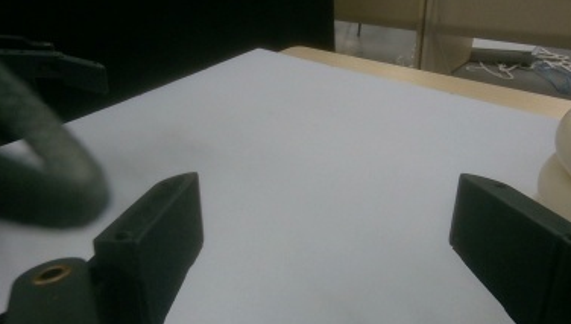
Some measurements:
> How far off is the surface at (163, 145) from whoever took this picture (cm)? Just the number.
39.4
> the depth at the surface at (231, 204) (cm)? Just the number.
29.7
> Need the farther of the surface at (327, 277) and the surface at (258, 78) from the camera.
surface at (258, 78)
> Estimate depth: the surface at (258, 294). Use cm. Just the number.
22.1
